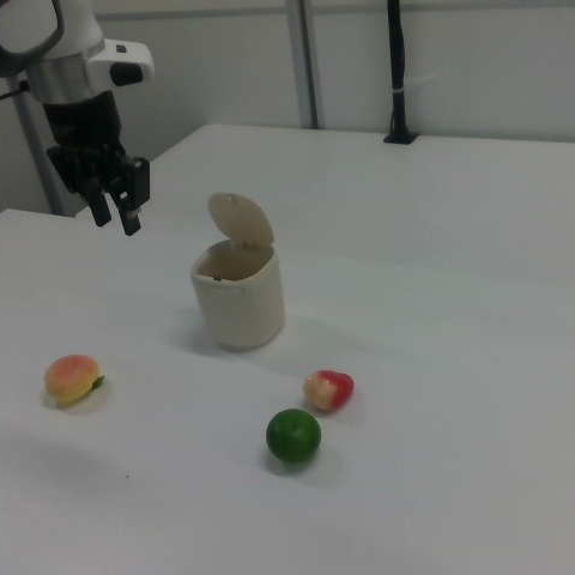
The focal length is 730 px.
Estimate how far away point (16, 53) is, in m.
0.648
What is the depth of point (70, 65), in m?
0.727
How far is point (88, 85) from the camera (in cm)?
74.7
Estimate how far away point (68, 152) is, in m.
0.840
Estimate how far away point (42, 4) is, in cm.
65.8
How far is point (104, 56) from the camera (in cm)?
74.2
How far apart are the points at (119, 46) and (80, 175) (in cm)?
15.7
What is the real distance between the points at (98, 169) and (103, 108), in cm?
7.2
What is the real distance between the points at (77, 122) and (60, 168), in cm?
11.3
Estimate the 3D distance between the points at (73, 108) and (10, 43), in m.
0.132
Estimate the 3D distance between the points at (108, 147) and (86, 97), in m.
0.060
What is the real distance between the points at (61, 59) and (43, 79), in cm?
3.1
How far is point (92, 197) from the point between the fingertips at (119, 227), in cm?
4.7
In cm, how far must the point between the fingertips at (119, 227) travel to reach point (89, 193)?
5.4
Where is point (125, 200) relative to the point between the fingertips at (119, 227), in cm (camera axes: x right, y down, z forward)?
2.0, -2.6, -5.2
